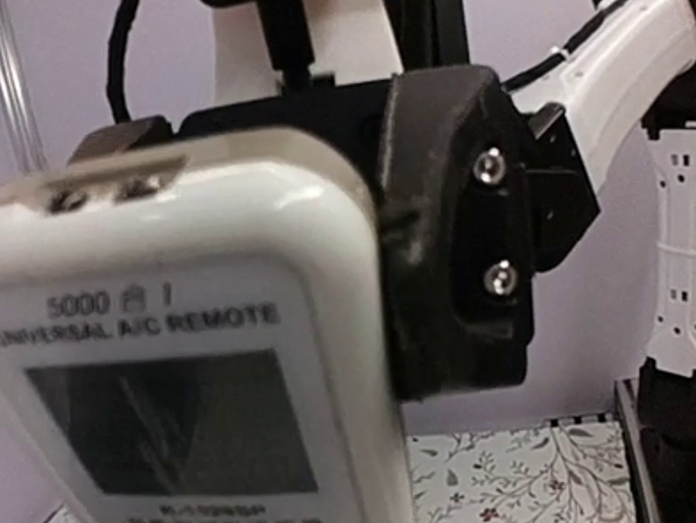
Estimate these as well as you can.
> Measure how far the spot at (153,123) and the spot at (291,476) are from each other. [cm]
Roughly 8.9 centimeters in a straight line.
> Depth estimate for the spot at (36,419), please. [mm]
I'd estimate 59 millimeters.
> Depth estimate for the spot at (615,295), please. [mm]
674 millimeters or so.
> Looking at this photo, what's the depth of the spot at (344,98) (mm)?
Around 127 millimeters.
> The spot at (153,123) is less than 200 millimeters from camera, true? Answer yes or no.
yes
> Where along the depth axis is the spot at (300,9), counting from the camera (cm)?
13.8 centimeters.
